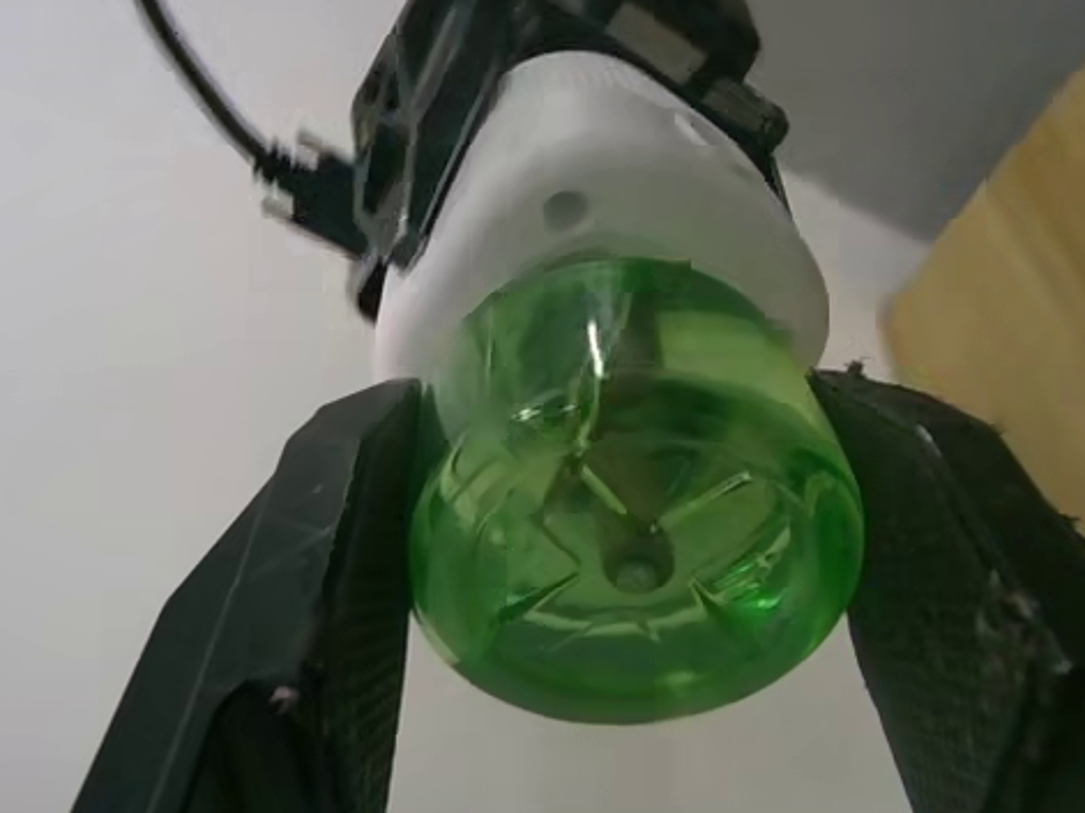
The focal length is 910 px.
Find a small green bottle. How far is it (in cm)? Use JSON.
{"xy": [639, 519], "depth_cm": 7.8}
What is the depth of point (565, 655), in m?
0.08
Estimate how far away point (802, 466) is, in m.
0.08
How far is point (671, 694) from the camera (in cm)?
8.5
